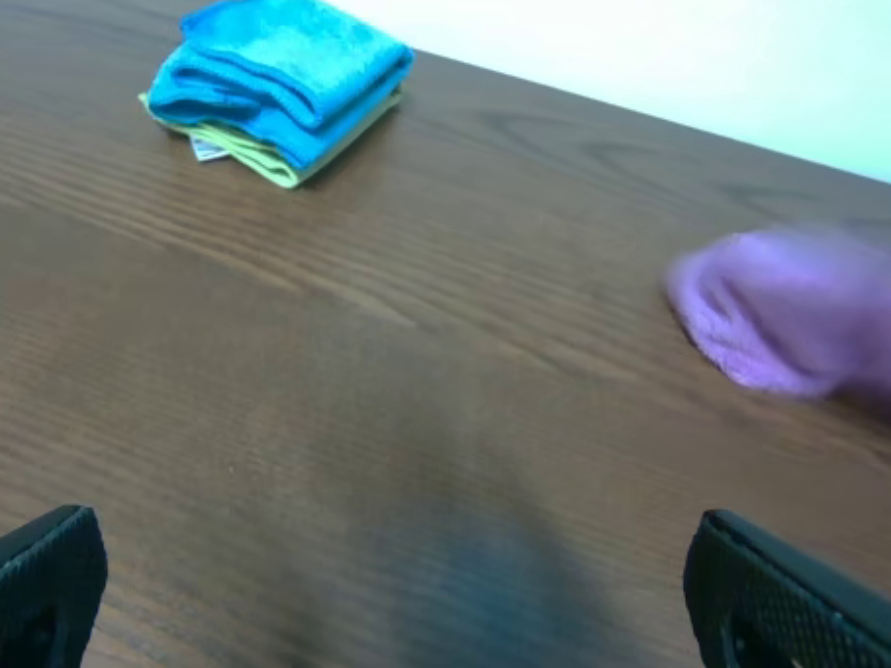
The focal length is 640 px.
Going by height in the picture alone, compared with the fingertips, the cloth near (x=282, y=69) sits higher.
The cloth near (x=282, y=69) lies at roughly 35cm from the camera.
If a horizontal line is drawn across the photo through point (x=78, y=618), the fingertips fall above it.
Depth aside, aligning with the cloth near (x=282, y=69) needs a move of 6cm left and 4cm up.
